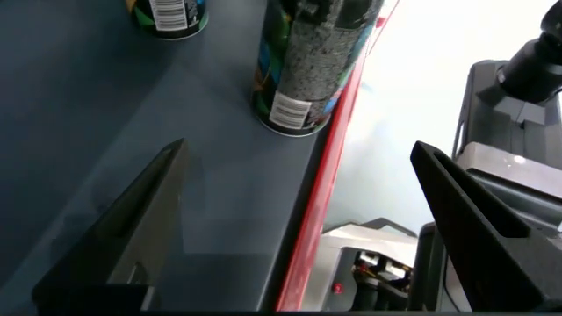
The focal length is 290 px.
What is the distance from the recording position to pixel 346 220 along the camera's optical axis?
101.0cm

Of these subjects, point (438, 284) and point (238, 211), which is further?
point (438, 284)

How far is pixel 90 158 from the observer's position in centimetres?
19.1

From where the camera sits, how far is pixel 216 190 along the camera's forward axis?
0.193 meters

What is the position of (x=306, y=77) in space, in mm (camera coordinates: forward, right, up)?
(161, 14, 47)

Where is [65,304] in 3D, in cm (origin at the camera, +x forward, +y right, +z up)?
(6.0, -4.5, -3.0)

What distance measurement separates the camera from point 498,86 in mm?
465

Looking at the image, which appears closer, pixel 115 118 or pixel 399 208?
pixel 115 118

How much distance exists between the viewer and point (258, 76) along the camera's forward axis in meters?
0.190

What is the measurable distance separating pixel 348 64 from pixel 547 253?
0.391ft

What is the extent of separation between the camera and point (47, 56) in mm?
222

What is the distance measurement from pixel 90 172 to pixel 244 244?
0.111 meters

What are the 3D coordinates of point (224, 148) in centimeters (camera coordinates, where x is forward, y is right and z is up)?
(20.8, -4.1, 1.0)

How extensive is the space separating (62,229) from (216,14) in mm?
215

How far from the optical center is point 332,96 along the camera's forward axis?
0.606 ft

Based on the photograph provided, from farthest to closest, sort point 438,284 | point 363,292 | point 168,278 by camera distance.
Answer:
point 363,292 → point 438,284 → point 168,278

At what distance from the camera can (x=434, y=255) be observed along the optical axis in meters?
0.414

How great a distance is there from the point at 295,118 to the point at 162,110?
3.94 inches

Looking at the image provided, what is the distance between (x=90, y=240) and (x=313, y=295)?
921 millimetres

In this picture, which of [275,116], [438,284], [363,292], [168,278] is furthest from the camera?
[363,292]

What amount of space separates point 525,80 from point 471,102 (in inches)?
2.79

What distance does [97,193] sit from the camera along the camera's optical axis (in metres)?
0.181

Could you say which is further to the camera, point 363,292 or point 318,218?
point 363,292
